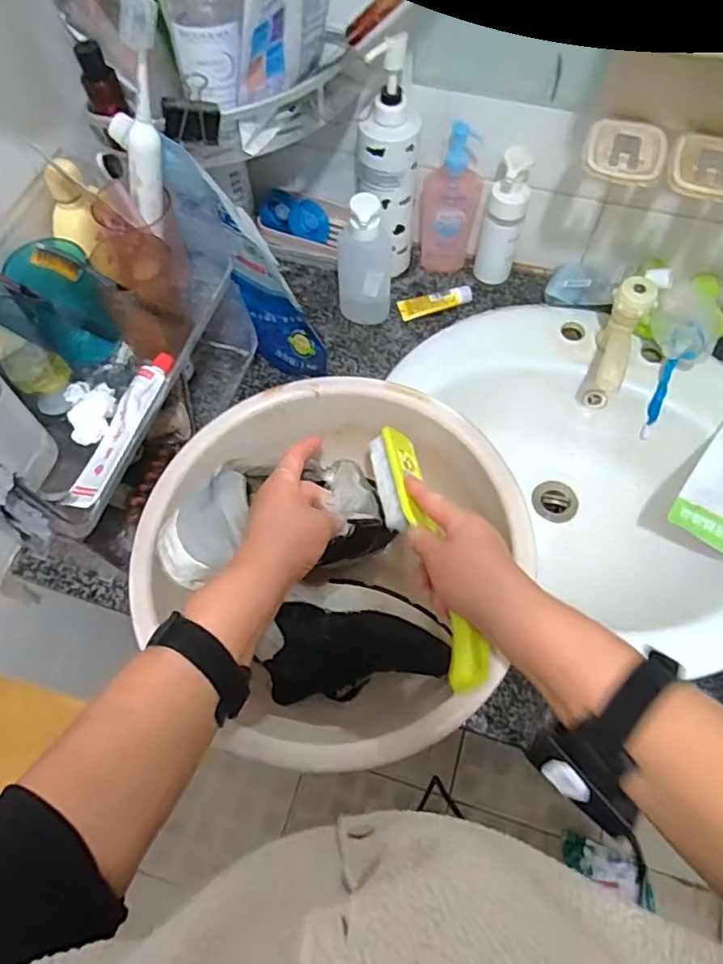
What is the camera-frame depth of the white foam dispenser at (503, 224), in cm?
71.2
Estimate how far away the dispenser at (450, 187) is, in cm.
72.0
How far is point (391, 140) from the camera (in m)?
0.644
